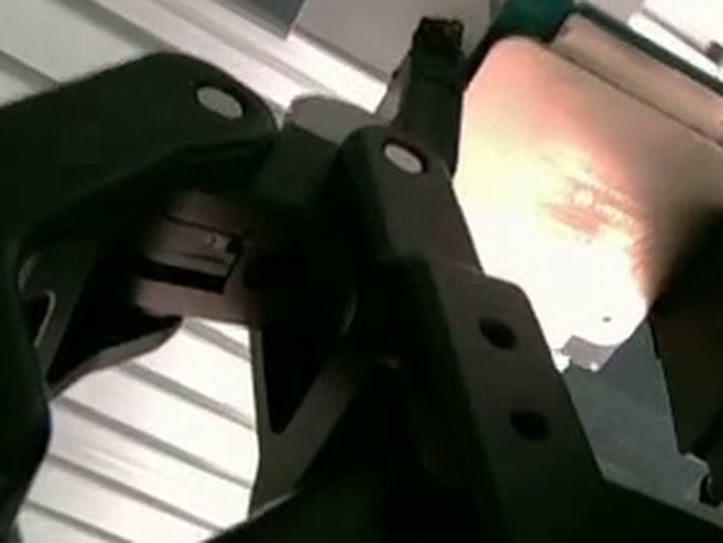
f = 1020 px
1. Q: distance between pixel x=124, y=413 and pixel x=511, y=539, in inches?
19 in
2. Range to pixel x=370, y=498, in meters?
0.08 m
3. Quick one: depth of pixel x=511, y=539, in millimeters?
67 mm
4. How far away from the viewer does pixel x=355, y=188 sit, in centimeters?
10 cm
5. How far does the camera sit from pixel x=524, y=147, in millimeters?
138 mm
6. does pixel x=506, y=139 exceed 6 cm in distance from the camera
yes
